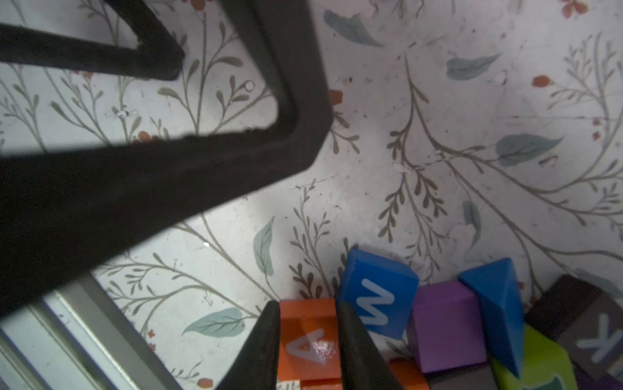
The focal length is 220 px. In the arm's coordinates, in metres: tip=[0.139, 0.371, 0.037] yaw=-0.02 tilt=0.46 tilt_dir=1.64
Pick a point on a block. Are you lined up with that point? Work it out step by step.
Block: at (308, 341)
Spot straight below the gripper: (310, 308)
Error right in the image ≈ -0.001 m
Error up in the image ≈ -0.014 m
Image right, in the arm's axes = (cos(yaw), sin(yaw)) = (cos(-0.02), sin(-0.02)) = (1.000, -0.020)
Image up, in the arm's axes = (-sin(yaw), cos(yaw)) = (0.020, 1.000)
Move = error right * image right + error up * image up = -0.001 * (1.000, -0.020) + (-0.014) * (0.020, 1.000) = (-0.001, -0.014) m
Target = tip + move = (0.139, 0.371) + (-0.001, -0.014) = (0.138, 0.357) m
Length of the move = sqrt((-0.001)^2 + (-0.014)^2) = 0.014 m
Lined up (within 0.02 m)? 0.014 < 0.02, so yes
